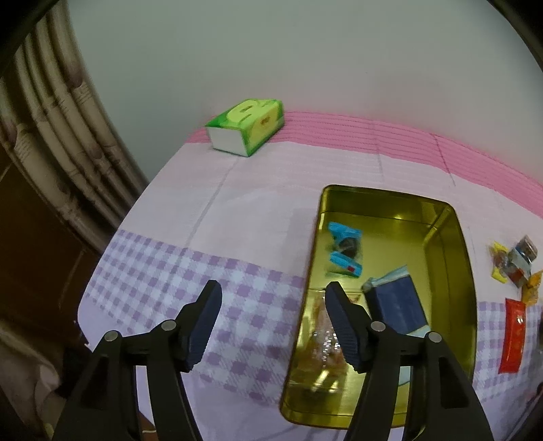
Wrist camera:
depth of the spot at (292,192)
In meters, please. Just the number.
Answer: 0.297
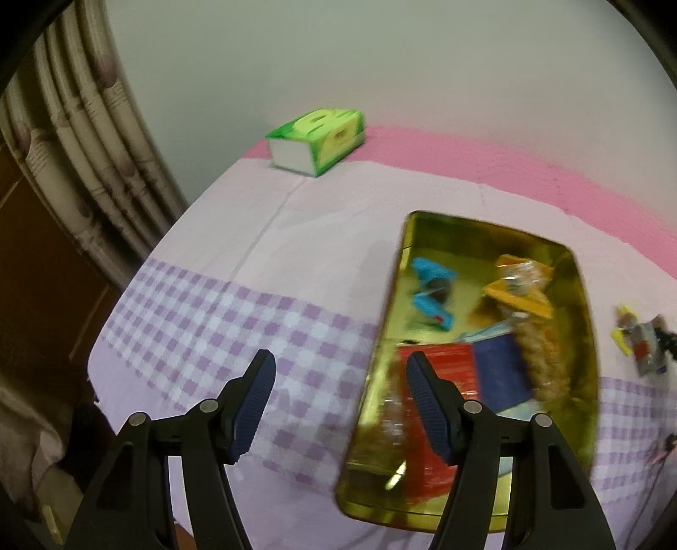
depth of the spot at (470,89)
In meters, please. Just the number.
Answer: 0.309
